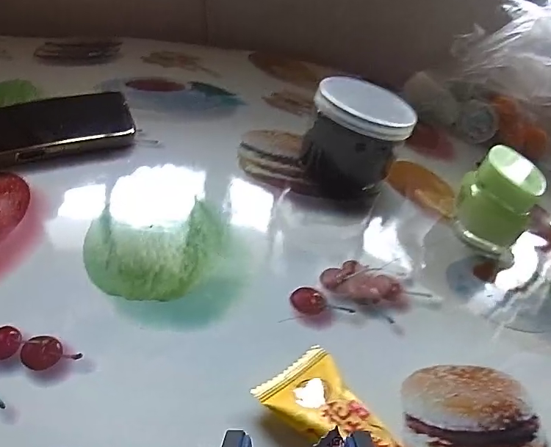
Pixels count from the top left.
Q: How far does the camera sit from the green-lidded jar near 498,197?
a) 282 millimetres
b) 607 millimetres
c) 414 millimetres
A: a
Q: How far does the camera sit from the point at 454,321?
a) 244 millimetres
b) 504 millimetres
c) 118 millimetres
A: a
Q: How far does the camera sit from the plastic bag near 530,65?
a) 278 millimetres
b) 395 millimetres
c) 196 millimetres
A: b
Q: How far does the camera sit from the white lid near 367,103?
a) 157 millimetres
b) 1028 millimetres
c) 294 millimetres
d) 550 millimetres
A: c
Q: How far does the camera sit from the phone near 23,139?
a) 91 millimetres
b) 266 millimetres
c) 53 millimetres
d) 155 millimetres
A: b
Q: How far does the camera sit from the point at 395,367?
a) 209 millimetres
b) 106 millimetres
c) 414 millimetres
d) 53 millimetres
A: a
